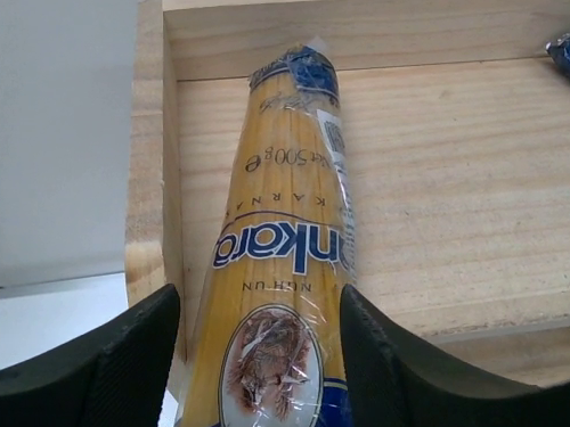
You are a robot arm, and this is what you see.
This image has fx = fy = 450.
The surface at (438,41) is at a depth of 0.29 m.
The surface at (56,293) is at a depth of 0.68 m.
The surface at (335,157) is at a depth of 0.21 m.
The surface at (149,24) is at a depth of 0.24 m.
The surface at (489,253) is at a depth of 0.23 m.
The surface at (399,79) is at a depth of 0.29 m.
